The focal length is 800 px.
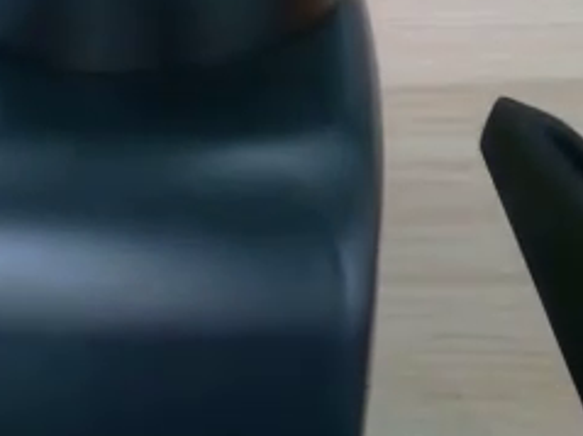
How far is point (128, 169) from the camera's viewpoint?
0.168ft

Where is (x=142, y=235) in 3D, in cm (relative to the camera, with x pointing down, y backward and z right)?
(0.1, -5.0, -0.9)

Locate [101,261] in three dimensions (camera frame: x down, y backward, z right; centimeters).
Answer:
(0.3, -5.0, -1.2)

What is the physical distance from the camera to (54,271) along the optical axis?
5.0 centimetres

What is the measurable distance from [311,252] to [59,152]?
1.7 cm

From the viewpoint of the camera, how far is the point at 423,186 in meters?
0.227

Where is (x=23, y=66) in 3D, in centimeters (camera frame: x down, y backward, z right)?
(-1.2, -5.9, -2.0)

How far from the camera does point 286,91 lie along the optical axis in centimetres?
5.5

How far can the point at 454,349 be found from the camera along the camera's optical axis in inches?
7.25

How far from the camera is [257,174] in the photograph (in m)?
0.051

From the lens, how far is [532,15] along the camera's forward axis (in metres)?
0.305

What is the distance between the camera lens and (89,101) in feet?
0.182

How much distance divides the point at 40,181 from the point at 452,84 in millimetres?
231

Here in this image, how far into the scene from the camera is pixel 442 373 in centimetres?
17.9
